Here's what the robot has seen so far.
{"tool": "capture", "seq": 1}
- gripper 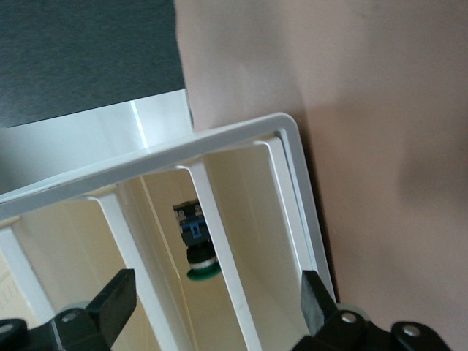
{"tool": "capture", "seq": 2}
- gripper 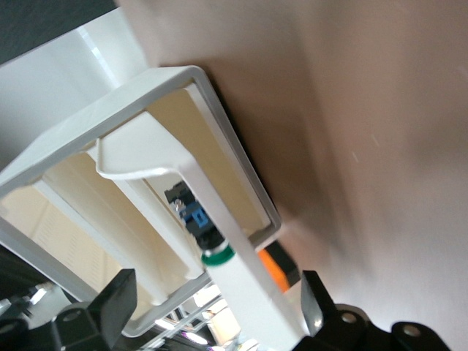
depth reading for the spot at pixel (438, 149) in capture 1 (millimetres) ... 133
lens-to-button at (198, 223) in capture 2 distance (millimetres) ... 250
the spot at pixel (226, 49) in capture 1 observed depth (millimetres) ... 342
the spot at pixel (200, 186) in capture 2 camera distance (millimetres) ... 194
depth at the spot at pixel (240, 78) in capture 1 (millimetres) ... 330
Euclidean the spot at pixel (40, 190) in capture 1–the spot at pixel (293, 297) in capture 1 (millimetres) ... 251
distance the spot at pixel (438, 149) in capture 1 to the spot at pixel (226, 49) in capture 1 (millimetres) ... 275
